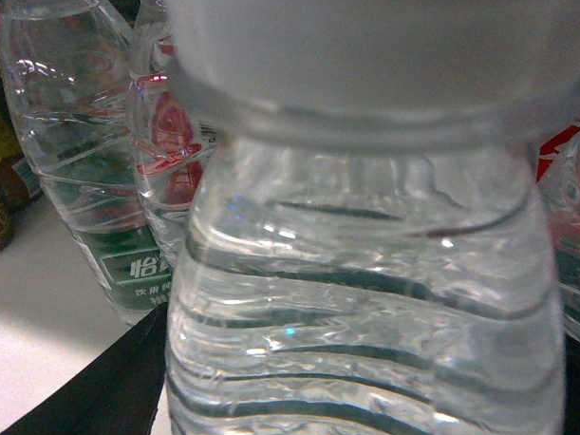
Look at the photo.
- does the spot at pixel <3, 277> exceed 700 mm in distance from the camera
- no
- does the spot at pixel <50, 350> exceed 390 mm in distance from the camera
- no
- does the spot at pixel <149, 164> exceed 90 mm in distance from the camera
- yes
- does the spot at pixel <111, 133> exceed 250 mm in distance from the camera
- no
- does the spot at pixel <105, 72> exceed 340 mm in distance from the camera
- no
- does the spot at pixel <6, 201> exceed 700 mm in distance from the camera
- no
